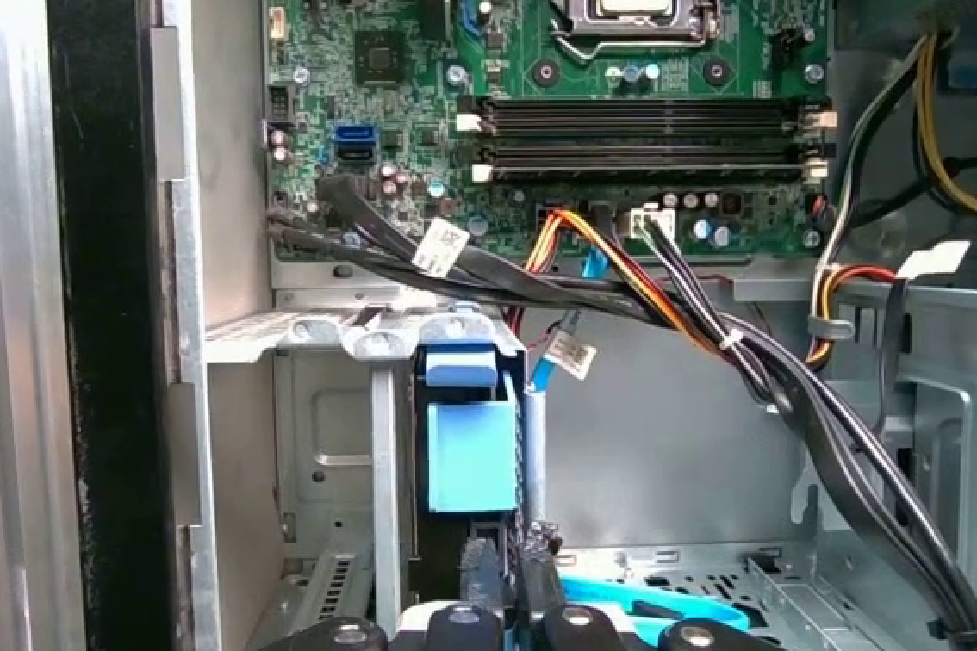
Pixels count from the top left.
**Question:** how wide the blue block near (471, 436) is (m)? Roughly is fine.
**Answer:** 0.02 meters.

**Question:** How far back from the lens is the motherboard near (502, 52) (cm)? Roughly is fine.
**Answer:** 29 centimeters.

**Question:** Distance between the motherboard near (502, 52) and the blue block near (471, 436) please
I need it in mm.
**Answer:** 191 millimeters.

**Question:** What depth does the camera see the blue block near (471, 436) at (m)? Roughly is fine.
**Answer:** 0.16 meters.

